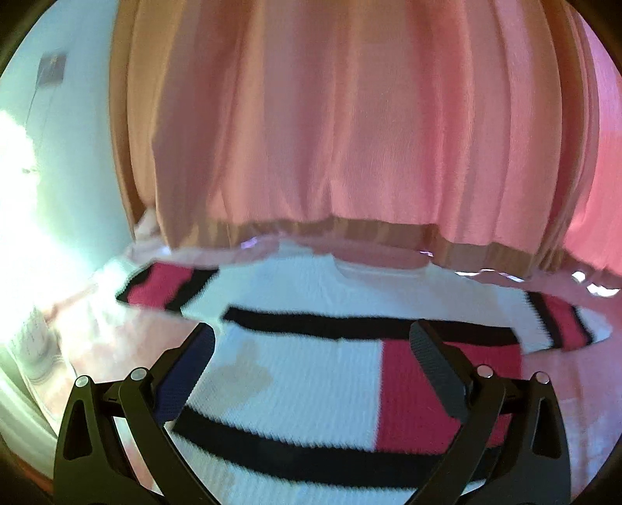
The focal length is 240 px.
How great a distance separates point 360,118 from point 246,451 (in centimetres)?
51.1

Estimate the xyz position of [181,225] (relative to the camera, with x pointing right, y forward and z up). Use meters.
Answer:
(-0.297, 0.496, 0.065)

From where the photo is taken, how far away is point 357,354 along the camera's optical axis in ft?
0.94

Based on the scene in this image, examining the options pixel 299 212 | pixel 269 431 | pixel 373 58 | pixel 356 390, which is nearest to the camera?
pixel 269 431

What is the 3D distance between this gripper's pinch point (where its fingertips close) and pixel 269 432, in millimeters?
172

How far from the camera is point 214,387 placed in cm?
23.9

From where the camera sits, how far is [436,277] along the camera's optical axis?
416 millimetres

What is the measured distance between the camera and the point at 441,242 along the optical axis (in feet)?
1.43

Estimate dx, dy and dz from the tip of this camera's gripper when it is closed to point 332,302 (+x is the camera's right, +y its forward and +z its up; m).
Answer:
(0.039, 0.245, -0.044)

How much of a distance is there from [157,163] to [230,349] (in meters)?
0.36

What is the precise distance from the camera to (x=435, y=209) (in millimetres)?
444

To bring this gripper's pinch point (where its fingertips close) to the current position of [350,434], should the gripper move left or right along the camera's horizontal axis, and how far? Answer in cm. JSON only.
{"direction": "right", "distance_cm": 4.4}

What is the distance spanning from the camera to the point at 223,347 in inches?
11.33

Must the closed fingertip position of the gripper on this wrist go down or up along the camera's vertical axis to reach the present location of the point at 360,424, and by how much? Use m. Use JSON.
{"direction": "down", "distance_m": 0.147}

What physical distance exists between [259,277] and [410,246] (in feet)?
1.10

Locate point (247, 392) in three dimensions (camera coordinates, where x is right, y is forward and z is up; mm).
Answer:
(-72, 237, -162)

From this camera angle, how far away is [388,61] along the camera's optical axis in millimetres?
294

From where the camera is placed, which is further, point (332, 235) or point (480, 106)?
point (332, 235)

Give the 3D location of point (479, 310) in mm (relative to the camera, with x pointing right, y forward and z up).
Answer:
(296, 326, -99)

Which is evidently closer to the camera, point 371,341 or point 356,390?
point 356,390

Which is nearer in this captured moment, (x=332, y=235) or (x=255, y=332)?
(x=255, y=332)

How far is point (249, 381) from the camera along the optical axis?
0.25 meters

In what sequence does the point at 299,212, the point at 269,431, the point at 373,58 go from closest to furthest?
the point at 269,431 < the point at 373,58 < the point at 299,212

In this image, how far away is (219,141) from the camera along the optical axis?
1.383ft

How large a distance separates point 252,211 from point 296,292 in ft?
0.68

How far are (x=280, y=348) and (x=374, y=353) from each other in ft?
0.41

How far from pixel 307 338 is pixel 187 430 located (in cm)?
20.3
